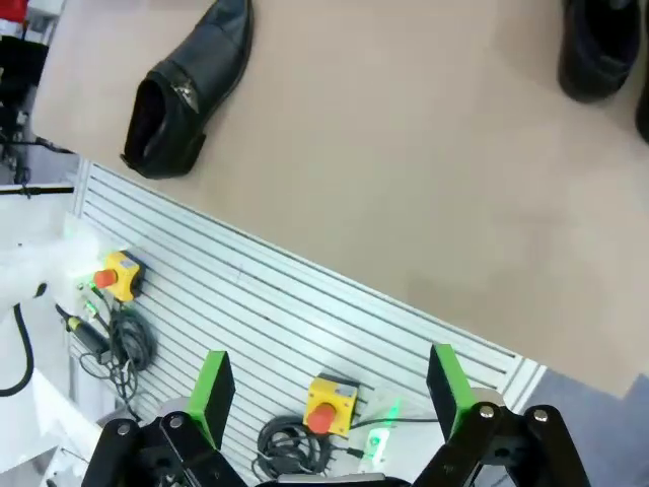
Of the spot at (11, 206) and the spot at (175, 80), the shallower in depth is the spot at (175, 80).
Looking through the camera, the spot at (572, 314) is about thirty-five centimetres away.
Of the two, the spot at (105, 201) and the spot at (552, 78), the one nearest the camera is the spot at (552, 78).
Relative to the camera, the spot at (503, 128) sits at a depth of thirty-five centimetres.
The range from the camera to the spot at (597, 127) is thirty-one centimetres.
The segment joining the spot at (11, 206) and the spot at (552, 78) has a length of one hundred twenty-one centimetres.
